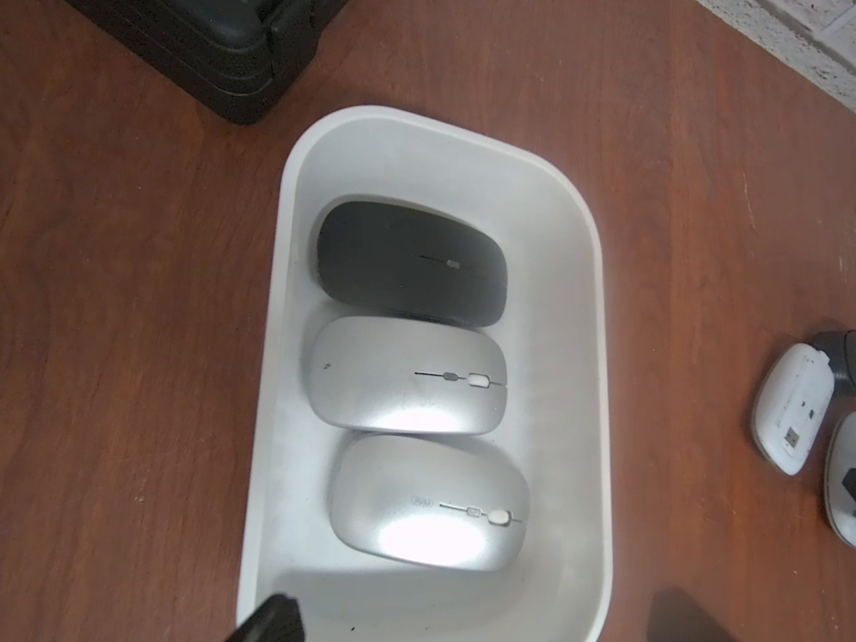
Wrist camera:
To fit around the black mouse seen at (407,262), the fingers should spread 56 mm.
Comparing the white mouse seen at (792,402) with the black case seen at (222,13), the nearer to the camera is the black case.
From one end to the other, the silver mouse seen at (425,501) is roughly 106 mm.
A ruler laid along the black mouse seen at (407,262) would read about 107 mm.
The z-distance from the camera to the silver mouse seen at (425,501) is 223 mm.
From the lens, the black mouse seen at (407,262) is about 239 mm away.
